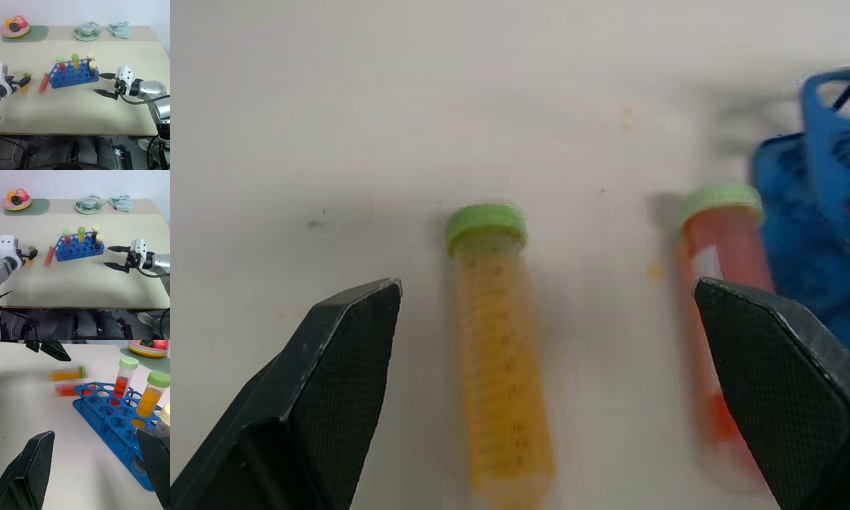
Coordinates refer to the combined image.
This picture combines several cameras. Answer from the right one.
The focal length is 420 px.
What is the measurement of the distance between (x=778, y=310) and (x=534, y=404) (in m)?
0.087

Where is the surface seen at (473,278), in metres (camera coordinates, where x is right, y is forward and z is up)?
(-0.014, 0.157, -0.008)

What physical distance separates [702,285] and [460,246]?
0.093 meters

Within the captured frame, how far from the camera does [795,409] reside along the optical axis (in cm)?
6.5

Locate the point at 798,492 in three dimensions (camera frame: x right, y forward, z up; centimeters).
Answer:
(4.5, 6.5, -3.7)

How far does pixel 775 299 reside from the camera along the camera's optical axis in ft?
0.249

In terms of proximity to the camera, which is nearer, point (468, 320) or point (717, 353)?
point (717, 353)

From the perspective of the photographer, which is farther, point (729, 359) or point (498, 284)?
point (498, 284)

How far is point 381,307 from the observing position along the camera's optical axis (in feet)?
0.291

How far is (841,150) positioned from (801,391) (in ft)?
0.507

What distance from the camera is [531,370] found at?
145 mm

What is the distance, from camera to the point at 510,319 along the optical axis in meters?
0.149

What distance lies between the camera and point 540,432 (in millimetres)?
136

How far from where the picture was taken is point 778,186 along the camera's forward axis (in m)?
0.189

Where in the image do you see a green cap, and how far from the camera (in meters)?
(487, 222), 0.161 meters

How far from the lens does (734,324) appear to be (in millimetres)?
83

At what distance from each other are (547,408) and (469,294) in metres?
0.050

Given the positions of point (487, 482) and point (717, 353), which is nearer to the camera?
point (717, 353)
